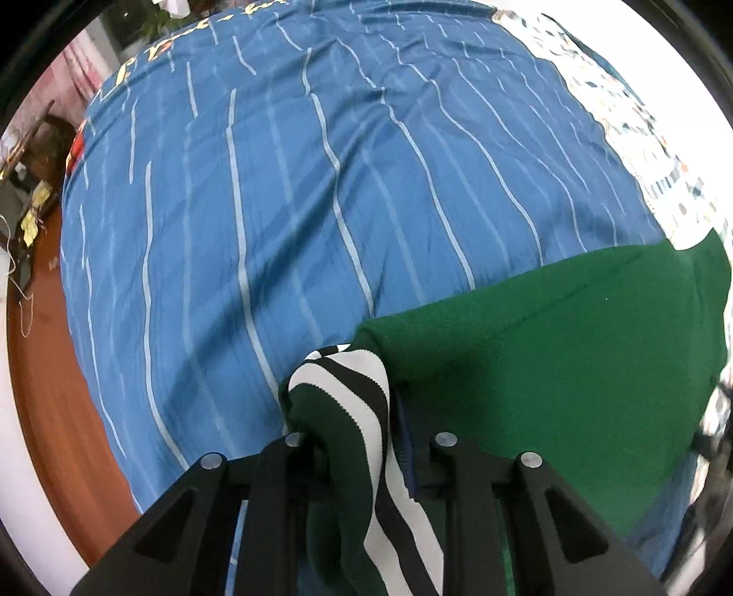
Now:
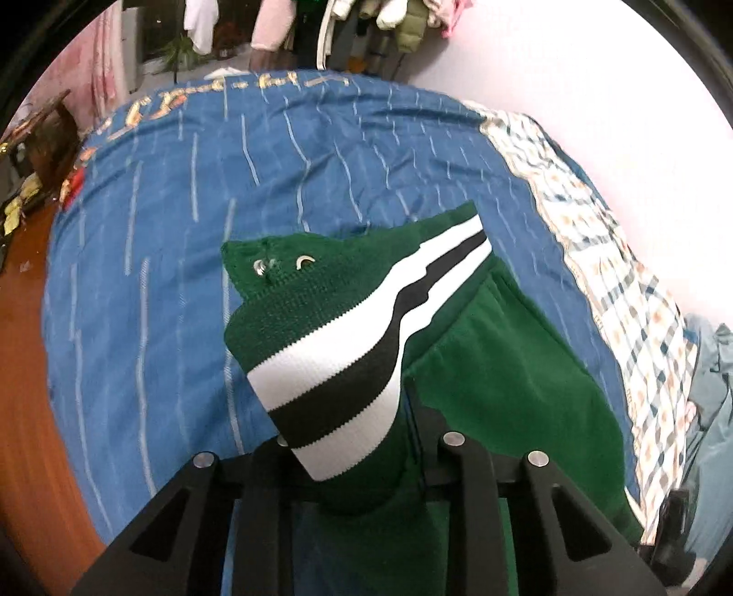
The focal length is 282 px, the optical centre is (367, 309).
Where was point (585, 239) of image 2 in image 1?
[625, 125]
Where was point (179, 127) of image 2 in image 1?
[170, 64]
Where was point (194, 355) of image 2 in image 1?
[199, 234]
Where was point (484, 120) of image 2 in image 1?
[495, 11]
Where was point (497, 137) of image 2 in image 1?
[512, 27]
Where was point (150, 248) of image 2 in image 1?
[152, 155]
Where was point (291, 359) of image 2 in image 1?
moved
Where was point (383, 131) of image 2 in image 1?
[386, 23]
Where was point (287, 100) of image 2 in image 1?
[278, 13]
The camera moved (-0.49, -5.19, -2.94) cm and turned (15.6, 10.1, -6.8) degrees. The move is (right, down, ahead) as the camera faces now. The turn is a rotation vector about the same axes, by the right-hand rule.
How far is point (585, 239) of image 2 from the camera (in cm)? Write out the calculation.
In image 1: (625, 125)
Lens distortion: too large to triangulate
Depth by eye ~ 49.9 cm
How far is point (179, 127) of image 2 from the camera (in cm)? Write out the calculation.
In image 1: (170, 64)
Lens distortion: too large to triangulate
Depth by eye ~ 25.4 cm
